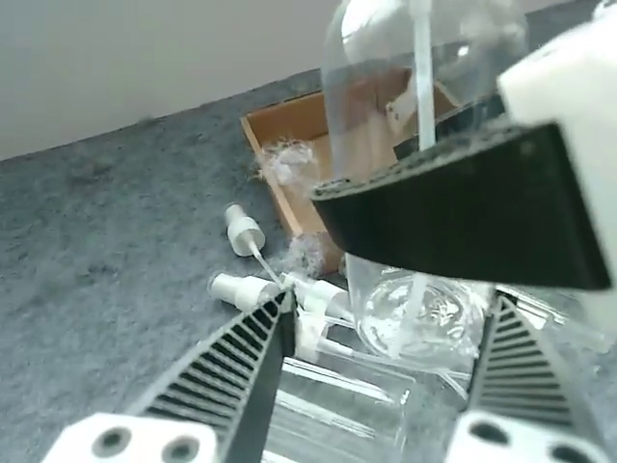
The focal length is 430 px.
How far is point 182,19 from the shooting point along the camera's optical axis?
1.346 ft

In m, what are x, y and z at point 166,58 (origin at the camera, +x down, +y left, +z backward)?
(-0.169, 0.139, -0.429)

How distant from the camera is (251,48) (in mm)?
450

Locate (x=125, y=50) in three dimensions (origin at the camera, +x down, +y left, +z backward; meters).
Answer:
(-0.170, 0.172, -0.414)

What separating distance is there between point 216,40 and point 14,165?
24.4 centimetres

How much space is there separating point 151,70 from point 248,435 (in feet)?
1.39

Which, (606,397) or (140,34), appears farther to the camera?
(140,34)

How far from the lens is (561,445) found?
70 mm

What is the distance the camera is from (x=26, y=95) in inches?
16.38

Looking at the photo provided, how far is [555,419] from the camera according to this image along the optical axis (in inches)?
2.97

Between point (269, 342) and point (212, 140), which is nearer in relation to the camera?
point (269, 342)

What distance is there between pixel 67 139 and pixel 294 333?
0.43 metres

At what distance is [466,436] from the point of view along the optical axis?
73 mm

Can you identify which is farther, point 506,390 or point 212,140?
point 212,140

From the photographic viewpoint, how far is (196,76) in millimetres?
452

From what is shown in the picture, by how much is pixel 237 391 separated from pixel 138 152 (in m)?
0.39

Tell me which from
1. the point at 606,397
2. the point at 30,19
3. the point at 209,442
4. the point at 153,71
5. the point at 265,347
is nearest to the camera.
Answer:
the point at 209,442

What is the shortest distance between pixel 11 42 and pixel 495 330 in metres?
0.46

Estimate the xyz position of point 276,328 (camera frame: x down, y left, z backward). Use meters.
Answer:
(0.026, 0.009, -0.117)

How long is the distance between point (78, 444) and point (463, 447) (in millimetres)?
63

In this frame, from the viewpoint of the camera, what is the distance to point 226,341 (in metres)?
0.11

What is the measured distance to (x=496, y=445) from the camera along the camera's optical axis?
7.2 cm

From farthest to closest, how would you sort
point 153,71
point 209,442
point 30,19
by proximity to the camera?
point 153,71, point 30,19, point 209,442
